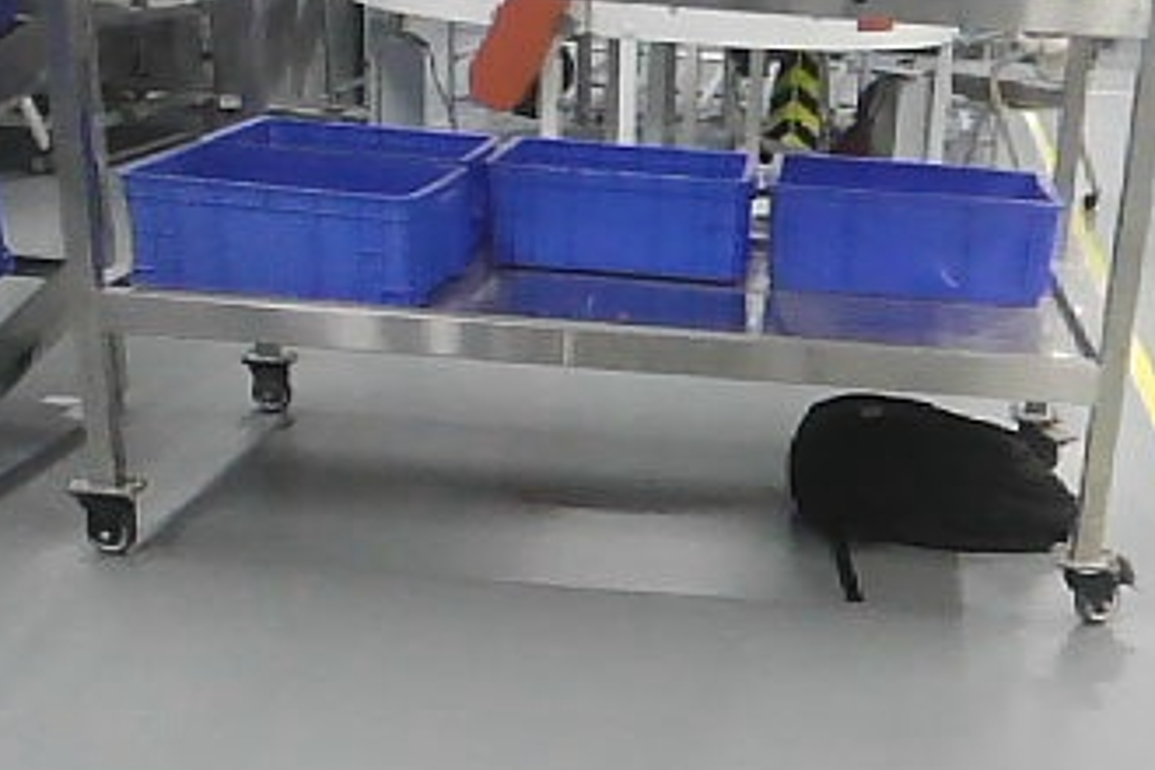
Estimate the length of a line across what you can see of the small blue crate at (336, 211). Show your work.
Real span ≈ 50.4 cm
Edges: (129, 196), (485, 223)
Apparent span = √((485 - 129)² + (223 - 196)²) = 357 px
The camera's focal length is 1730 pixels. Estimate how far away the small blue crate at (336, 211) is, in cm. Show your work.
Distance = focal length · real span / apparent span = 1730 · 50.4 / 357 = 244.2 cm
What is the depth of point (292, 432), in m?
3.001
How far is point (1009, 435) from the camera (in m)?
2.785
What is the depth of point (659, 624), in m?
2.353
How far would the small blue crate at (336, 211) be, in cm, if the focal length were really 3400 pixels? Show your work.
Distance = focal length · real span / apparent span = 3400 · 50.4 / 357 = 480.0 cm
